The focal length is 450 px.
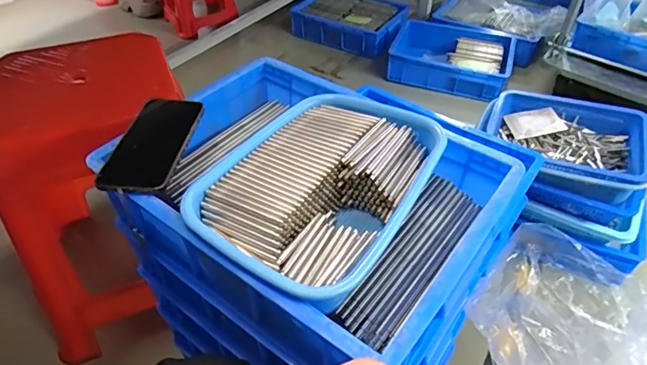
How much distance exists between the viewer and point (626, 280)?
0.955 m

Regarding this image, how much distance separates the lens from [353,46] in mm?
1837

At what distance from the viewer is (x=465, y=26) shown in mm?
1764

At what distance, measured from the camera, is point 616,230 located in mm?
925

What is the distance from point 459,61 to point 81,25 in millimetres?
1612

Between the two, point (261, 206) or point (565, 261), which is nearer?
point (261, 206)

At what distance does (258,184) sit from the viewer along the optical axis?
0.490m

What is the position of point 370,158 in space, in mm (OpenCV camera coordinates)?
(56, -29, 530)

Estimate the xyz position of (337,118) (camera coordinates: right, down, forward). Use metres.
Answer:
(0.018, -0.083, 0.585)

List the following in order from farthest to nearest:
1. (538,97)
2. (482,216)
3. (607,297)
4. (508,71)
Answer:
(508,71) → (538,97) → (607,297) → (482,216)

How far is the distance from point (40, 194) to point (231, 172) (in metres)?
0.355

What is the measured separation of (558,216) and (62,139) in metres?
0.913

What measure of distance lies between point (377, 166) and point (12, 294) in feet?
2.644

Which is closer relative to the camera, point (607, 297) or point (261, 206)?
point (261, 206)

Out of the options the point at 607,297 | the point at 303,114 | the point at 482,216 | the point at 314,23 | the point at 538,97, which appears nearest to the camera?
the point at 482,216

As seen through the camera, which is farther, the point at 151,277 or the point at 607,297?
the point at 607,297

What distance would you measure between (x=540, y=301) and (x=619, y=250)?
205 millimetres

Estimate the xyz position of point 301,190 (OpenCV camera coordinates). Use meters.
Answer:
(-0.023, 0.009, 0.481)

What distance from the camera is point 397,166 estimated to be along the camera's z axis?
52.8 centimetres

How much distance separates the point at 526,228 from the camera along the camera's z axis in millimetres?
940

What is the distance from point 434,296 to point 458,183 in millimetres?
215

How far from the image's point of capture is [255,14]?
1732mm

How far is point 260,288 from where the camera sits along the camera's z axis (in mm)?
395
